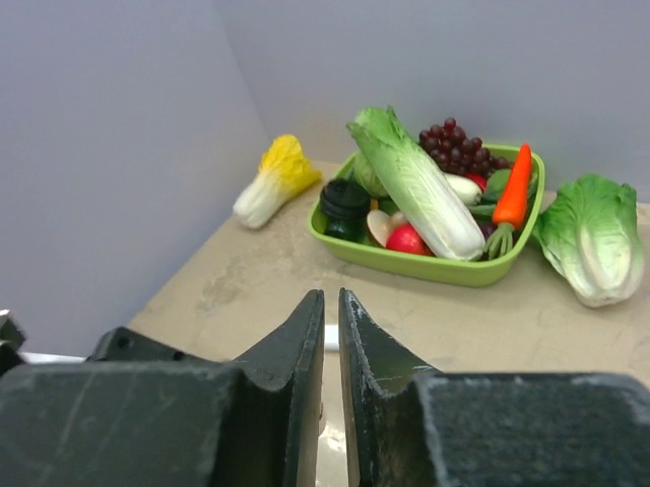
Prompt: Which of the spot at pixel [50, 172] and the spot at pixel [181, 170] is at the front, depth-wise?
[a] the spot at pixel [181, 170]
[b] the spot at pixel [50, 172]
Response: [b] the spot at pixel [50, 172]

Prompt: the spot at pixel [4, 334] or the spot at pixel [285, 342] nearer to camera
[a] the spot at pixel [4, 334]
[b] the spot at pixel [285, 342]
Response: [b] the spot at pixel [285, 342]

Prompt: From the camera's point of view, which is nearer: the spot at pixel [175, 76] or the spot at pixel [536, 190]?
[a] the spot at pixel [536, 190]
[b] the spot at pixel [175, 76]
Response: [a] the spot at pixel [536, 190]

